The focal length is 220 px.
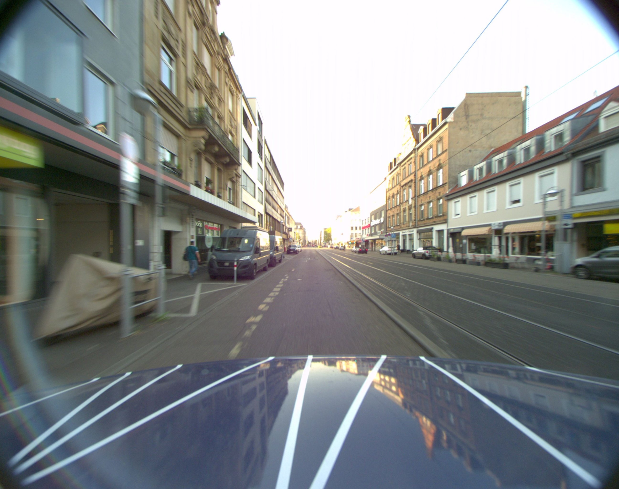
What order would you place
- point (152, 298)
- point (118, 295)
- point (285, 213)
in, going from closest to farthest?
point (118, 295)
point (152, 298)
point (285, 213)

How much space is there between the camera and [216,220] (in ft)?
49.3

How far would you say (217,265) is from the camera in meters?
9.35

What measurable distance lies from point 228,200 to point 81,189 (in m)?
12.1

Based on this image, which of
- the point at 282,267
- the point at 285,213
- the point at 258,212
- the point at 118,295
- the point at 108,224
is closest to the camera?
the point at 118,295

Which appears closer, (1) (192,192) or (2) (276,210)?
(1) (192,192)

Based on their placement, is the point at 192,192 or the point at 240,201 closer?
the point at 192,192

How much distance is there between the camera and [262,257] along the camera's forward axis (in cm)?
1188

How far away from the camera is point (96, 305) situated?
3510mm

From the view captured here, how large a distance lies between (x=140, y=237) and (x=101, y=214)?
1.67m

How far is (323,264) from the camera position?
18.5 m

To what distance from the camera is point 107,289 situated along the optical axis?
3.63 meters

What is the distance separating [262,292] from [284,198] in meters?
48.3

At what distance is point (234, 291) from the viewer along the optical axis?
801cm

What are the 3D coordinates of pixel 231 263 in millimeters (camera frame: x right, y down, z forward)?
(-3400, 738, 9374)

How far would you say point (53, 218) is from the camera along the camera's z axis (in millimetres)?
8204

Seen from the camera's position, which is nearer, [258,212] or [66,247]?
[66,247]

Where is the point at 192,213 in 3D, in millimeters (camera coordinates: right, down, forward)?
(-6336, -1771, 11677)

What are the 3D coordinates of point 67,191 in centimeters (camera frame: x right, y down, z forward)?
(-654, -149, 586)

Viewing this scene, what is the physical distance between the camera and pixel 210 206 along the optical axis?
10848mm

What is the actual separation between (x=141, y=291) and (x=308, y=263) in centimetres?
1567

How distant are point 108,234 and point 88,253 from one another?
1469 millimetres

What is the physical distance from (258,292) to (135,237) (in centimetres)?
499
